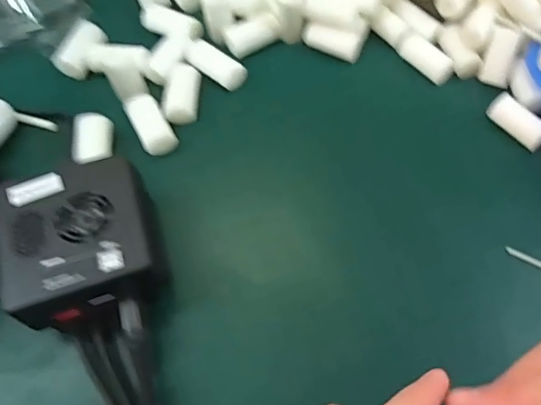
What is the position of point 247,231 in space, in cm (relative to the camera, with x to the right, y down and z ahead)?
(-1.7, 2.2, 38.2)

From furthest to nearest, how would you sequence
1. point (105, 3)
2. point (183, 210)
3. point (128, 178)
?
1. point (105, 3)
2. point (183, 210)
3. point (128, 178)

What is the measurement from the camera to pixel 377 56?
0.380 metres

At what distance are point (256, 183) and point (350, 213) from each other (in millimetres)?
78

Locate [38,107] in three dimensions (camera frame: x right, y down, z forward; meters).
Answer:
(-0.166, -0.069, 0.377)

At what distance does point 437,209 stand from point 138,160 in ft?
0.735

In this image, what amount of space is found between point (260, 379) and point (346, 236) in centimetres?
12.2

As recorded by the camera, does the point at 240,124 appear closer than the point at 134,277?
No

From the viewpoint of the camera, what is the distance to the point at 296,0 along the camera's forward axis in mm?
370

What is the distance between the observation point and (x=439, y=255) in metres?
0.369

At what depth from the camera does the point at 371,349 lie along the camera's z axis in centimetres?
36.9

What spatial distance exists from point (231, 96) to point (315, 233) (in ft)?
0.413

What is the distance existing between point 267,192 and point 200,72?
10.3 cm

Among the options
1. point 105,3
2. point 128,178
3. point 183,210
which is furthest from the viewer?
point 105,3

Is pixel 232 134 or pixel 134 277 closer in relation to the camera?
pixel 134 277

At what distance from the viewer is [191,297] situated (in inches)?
14.09

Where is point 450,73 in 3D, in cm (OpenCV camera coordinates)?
(13.8, -9.8, 36.2)

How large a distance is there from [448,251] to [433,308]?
4.4cm

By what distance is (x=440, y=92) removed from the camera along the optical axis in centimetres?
36.5

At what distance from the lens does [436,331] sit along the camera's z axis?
0.361 meters

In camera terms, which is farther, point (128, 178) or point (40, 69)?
point (40, 69)

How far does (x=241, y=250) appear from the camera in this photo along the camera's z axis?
1.246ft

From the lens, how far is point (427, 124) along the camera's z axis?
369 mm
